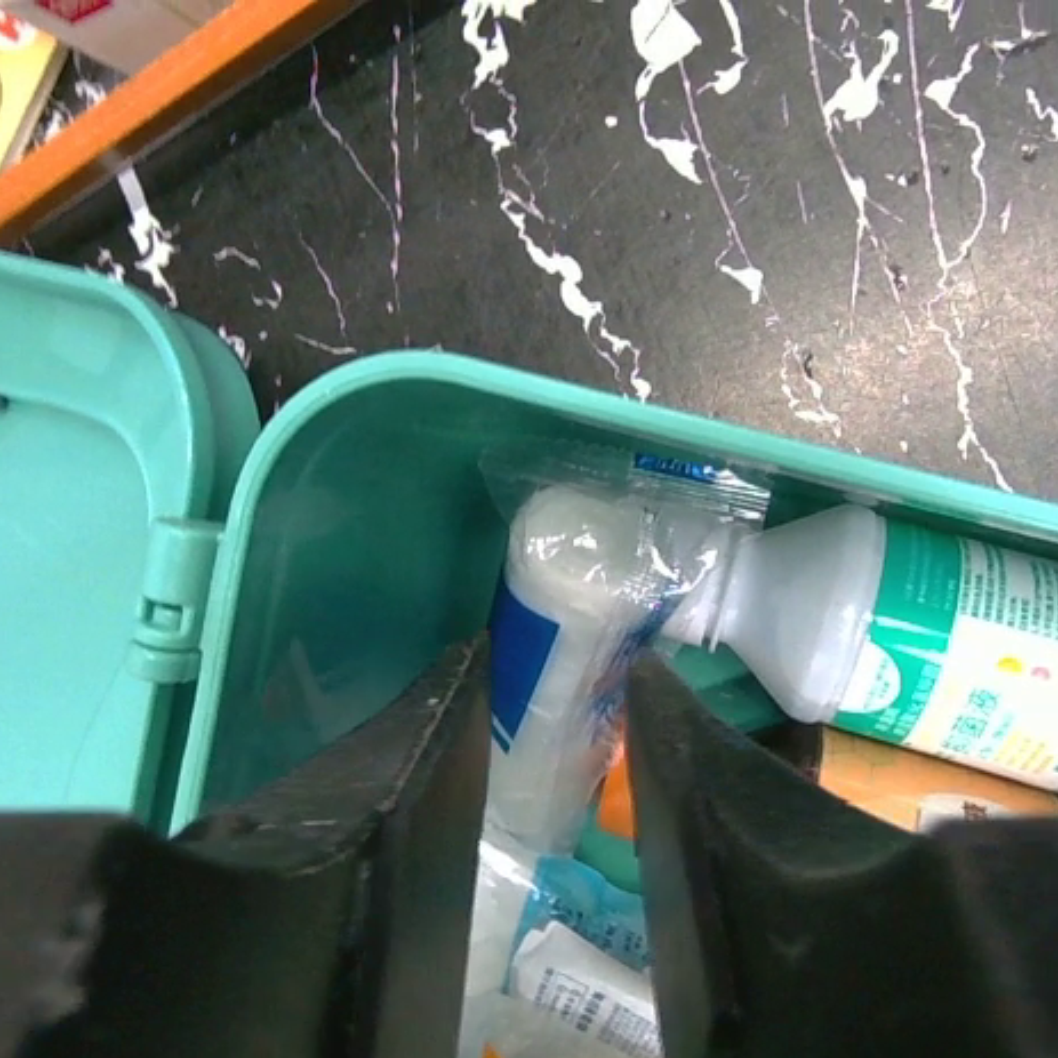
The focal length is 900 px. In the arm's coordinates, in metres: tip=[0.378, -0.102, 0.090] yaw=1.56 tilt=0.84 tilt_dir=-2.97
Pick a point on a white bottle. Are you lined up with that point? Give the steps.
White bottle: at (972, 652)
Spot straight below the gripper: (619, 617)
Error right in the image ≈ 0.070 m
Error up in the image ≈ 0.002 m
Image right, in the arm's axes = (cos(yaw), sin(yaw)) = (cos(1.56), sin(1.56)) = (0.011, 1.000)
Image up, in the arm's axes = (-sin(yaw), cos(yaw)) = (-1.000, 0.011)
Move = error right × image right + error up × image up = 0.070 × (0.011, 1.000) + 0.002 × (-1.000, 0.011) = (-0.001, 0.070) m
Target = tip + move = (0.378, -0.102) + (-0.001, 0.070) = (0.377, -0.032) m
Distance to move = √((-0.001)² + 0.070²) = 0.070 m
Lined up (within 0.02 m)? 0.070 ≥ 0.02, so no
